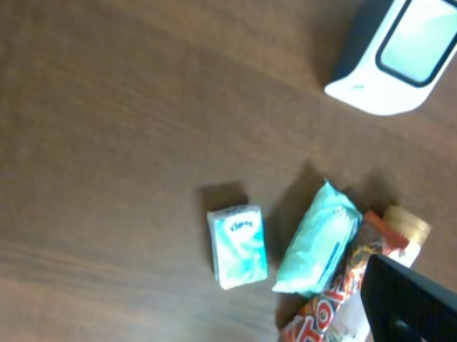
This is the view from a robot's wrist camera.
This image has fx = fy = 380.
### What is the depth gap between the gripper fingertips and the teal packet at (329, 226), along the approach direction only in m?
about 0.251 m

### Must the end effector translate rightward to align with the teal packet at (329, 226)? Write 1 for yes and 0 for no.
1

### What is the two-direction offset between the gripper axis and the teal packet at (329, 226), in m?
right 0.159 m, then down 0.181 m

